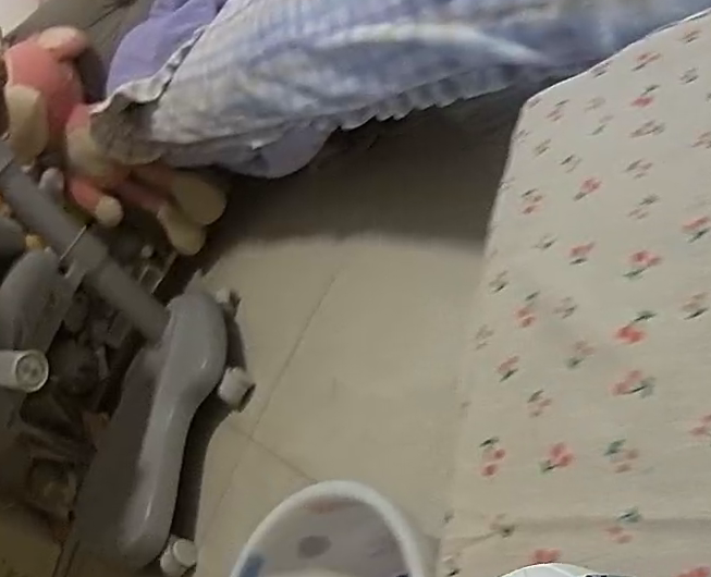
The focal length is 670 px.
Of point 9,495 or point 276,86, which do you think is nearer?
point 276,86

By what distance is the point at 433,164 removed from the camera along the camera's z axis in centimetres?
115.3

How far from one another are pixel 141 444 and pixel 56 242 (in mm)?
429

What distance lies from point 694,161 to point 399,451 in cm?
60.8

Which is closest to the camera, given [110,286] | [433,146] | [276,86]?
[276,86]

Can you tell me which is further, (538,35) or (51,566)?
(51,566)

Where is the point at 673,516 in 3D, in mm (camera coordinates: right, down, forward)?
(113, 80, 211)

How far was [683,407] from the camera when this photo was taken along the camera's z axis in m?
0.23

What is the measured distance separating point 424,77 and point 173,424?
78.3cm

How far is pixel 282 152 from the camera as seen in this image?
1202mm

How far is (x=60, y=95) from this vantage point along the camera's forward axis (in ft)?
4.82

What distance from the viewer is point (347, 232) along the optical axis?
125.1 cm

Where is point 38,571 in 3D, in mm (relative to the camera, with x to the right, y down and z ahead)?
(-886, 663, 1539)

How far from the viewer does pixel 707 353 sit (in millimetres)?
237

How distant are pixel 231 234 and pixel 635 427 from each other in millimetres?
1548

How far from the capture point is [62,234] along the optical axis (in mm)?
1249

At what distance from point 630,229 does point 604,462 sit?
0.393 feet

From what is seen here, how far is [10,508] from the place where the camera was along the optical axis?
1.56 meters

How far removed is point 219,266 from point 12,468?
77.4 centimetres

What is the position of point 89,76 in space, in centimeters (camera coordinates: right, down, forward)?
(-67.8, -54.3, 153.1)

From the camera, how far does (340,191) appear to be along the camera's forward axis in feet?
4.50

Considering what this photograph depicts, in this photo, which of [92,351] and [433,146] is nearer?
[433,146]

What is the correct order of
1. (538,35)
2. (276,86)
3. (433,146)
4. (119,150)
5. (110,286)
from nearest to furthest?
(538,35) → (276,86) → (433,146) → (110,286) → (119,150)
